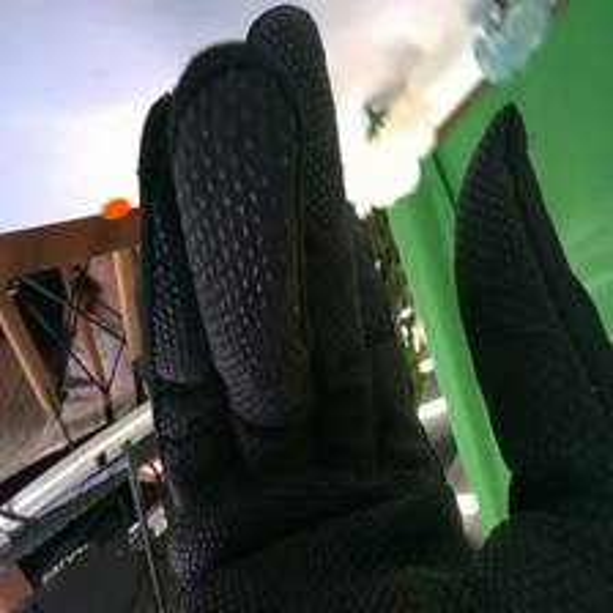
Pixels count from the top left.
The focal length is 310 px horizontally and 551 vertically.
By my estimate, the point at (567, 127) is ninety-three centimetres from the camera.
The distance between the lens and the point at (99, 316) is ninety-four centimetres.
The nearer to the camera, of the point at (149, 458) and the point at (463, 124), is the point at (149, 458).
The point at (480, 36) is at a depth of twenty-one centimetres.
For the point at (444, 99) versus the point at (58, 389), the deeper object is the point at (58, 389).
The direct distance between the point at (444, 99) and the point at (567, 127) works out to ninety-five centimetres.
